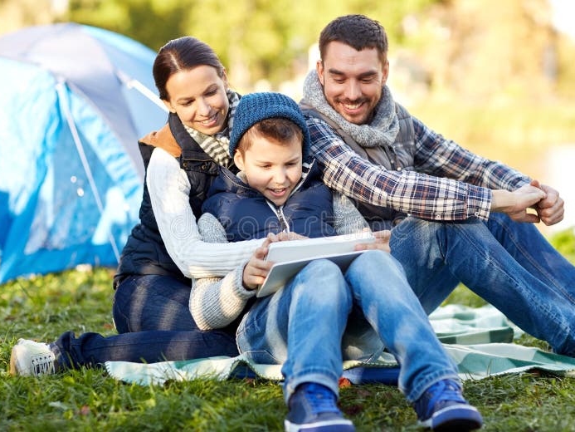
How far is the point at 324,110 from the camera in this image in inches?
139

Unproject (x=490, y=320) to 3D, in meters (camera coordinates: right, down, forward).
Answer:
(1.08, 0.55, 4.23)

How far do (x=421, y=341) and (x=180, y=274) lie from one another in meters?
1.31

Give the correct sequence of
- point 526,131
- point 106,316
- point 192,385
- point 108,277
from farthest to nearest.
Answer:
point 526,131, point 108,277, point 106,316, point 192,385

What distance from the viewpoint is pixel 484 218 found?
3.22 meters

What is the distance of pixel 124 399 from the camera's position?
2.79 m

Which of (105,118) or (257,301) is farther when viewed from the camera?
(105,118)

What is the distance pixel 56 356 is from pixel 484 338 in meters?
2.00

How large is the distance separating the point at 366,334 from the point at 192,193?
930 millimetres

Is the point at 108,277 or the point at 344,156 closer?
the point at 344,156

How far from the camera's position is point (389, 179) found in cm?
324

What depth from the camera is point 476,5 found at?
31810 millimetres

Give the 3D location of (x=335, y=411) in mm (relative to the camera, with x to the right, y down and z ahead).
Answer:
(143, 579, 2370)

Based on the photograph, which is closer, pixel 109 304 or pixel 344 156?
pixel 344 156

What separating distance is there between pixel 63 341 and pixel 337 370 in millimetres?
1275

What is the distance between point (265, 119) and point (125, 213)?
3217mm

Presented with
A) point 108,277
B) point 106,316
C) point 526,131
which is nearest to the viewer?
point 106,316

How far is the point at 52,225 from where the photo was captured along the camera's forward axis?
19.9ft

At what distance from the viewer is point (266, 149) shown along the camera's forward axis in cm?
309

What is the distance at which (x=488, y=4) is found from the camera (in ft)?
103

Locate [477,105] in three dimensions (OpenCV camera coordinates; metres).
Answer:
(5.19, -3.03, 21.84)

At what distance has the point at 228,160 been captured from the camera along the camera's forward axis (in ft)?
10.9

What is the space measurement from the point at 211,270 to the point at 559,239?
16.2 feet
